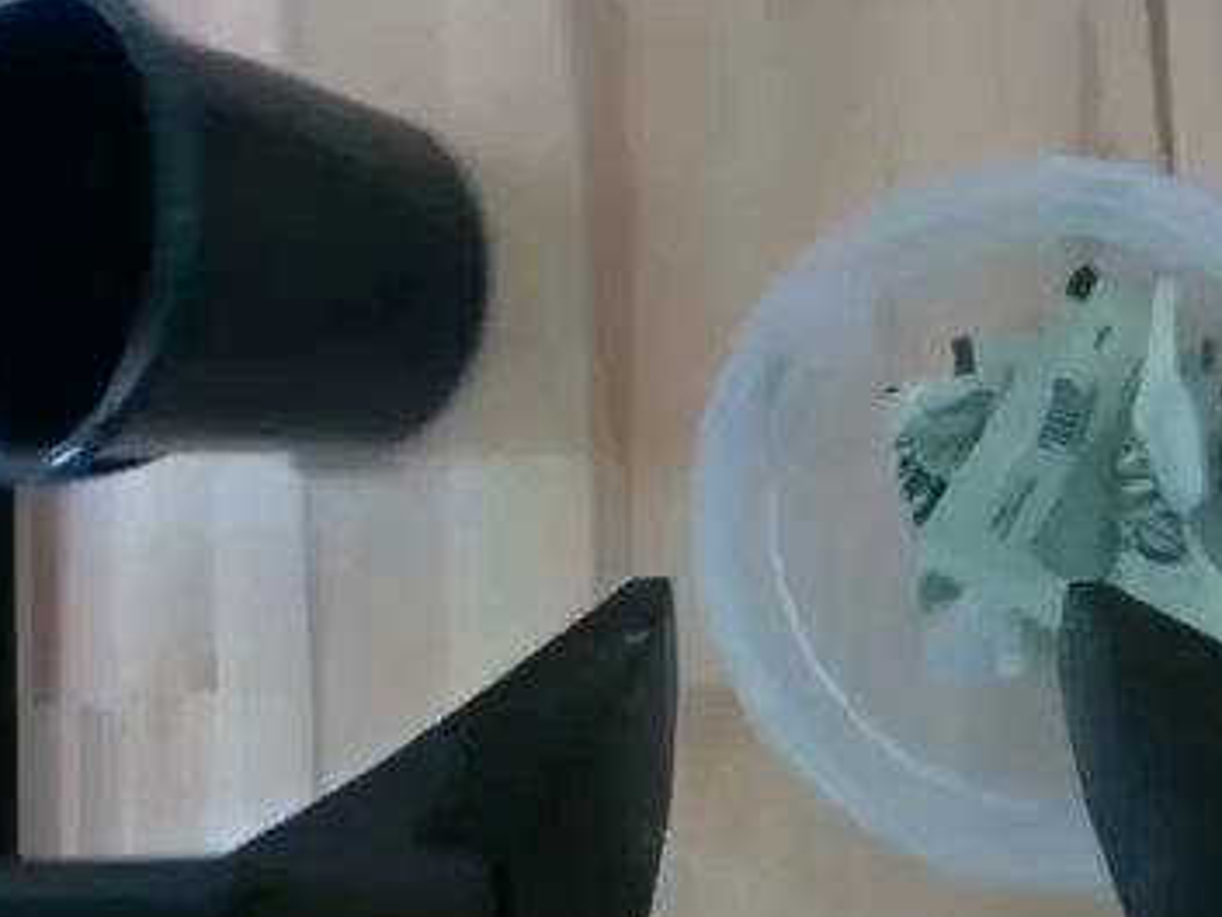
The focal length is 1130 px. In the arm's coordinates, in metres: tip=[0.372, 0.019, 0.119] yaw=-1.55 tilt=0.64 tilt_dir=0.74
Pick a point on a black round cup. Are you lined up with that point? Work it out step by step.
Black round cup: pixel (171, 237)
Spot straight below the gripper: (1094, 600)
Gap right in the picture ≈ -0.138 m
Gap up in the picture ≈ 0.063 m
Picture right, in the arm's axes = (cos(yaw), sin(yaw)) = (cos(-1.55), sin(-1.55)) = (0.021, -1.000)
Picture up, in the arm's axes = (-sin(yaw), cos(yaw)) = (1.000, 0.021)
Move = gap right * picture right + gap up * picture up = -0.138 * (0.021, -1.000) + 0.063 * (1.000, 0.021) = (0.060, 0.139) m
New position = tip + move = (0.372, 0.019) + (0.060, 0.139) = (0.432, 0.158) m
Length of the move = sqrt(0.060^2 + 0.139^2) = 0.151 m
Lined up (within 0.02 m)? 0.151 >= 0.02, so no
